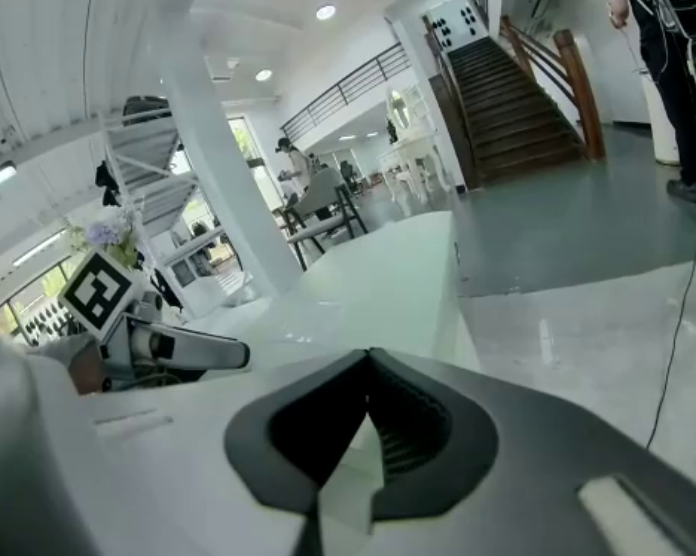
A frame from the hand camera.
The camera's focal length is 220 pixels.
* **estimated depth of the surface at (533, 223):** 1.1 m
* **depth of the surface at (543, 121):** 1.7 m
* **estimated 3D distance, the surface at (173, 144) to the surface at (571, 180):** 3.3 m
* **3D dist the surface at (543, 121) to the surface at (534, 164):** 0.7 m
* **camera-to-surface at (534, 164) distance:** 1.7 m
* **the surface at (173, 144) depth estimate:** 1.4 m
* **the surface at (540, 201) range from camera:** 1.2 m
